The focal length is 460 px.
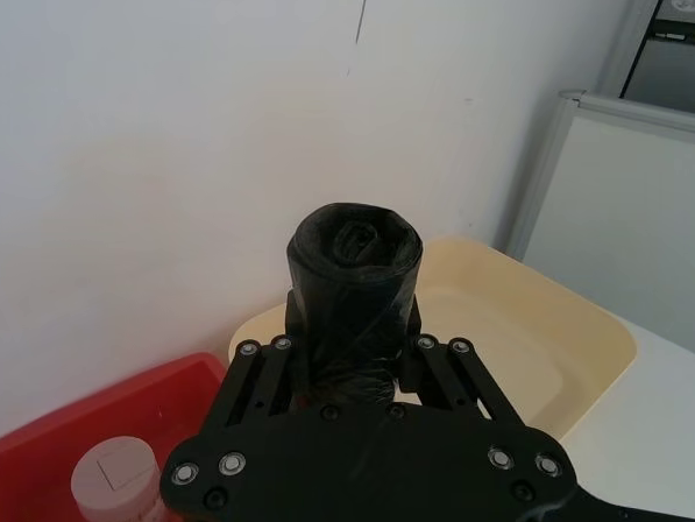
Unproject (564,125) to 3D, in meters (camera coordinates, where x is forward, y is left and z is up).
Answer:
(0.752, -0.353, 0.221)

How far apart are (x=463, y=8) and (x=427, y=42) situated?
6.1 centimetres

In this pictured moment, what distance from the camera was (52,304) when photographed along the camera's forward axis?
298 millimetres

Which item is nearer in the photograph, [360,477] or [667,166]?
[360,477]

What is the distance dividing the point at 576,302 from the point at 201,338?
0.427 meters

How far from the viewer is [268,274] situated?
44.2cm

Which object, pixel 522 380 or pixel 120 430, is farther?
pixel 522 380

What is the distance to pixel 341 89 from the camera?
1.317 feet

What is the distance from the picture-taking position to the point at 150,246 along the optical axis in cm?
33.4

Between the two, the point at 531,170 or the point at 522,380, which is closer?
the point at 522,380

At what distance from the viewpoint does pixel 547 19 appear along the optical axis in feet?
2.034

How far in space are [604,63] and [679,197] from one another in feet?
1.118

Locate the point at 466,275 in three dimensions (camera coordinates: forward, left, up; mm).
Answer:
(658, -169, -21)

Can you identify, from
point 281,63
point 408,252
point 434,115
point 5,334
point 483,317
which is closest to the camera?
point 408,252

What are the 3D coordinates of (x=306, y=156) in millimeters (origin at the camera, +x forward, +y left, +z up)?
(409, 36, 93)

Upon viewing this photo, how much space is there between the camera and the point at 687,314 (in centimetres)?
73.4

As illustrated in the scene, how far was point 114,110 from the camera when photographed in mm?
274

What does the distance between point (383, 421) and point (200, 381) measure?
32.1cm

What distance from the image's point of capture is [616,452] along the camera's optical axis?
45.9 cm

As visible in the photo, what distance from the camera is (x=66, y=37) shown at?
239mm

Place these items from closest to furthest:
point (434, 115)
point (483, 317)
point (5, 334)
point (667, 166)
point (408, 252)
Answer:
point (408, 252)
point (5, 334)
point (434, 115)
point (483, 317)
point (667, 166)

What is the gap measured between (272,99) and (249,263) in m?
0.145

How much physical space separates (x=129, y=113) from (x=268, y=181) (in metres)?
0.130
